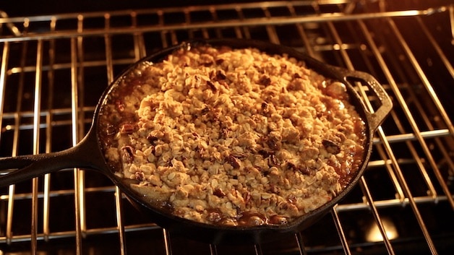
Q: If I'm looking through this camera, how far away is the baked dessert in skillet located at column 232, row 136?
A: Roughly 73 cm from the viewpoint.
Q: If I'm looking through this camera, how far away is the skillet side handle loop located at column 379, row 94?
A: Roughly 77 cm from the viewpoint.
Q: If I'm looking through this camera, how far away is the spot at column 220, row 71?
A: Roughly 78 cm from the viewpoint.
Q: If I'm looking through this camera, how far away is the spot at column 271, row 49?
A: Roughly 82 cm from the viewpoint.
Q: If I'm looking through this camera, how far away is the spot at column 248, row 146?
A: Roughly 72 cm from the viewpoint.
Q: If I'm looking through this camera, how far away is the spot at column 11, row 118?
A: Roughly 89 cm from the viewpoint.
